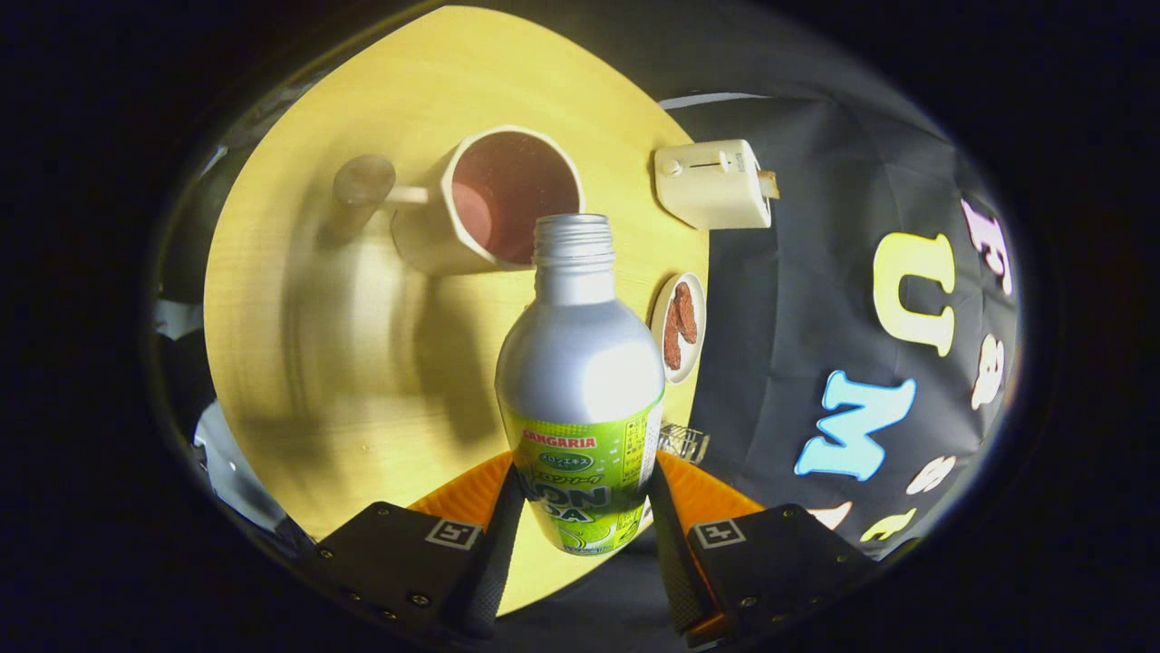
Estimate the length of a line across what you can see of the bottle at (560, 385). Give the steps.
Real span ≈ 5.7 cm
Endpoints: (495, 385), (664, 385)
Span in pixels = 664 - 495 = 169 px
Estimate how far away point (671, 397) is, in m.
0.565
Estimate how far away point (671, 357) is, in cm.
46.2
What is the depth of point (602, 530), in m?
0.111
